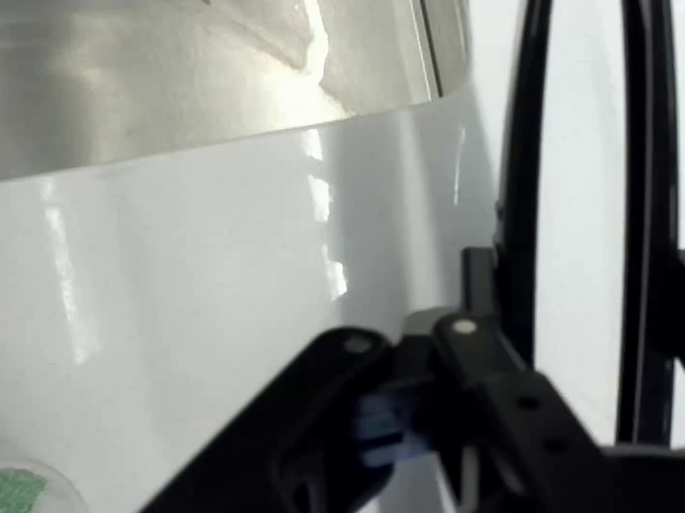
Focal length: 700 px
Taking depth into account, point [281, 338] and point [442, 224] are 61 mm apart.
Between point [442, 224] and point [88, 63], the one lying at greater depth is point [88, 63].
The z-distance from the camera to point [281, 338] is 223 mm.
The additional distance from the camera to point [206, 64], beyond point [0, 449], is 170 mm.
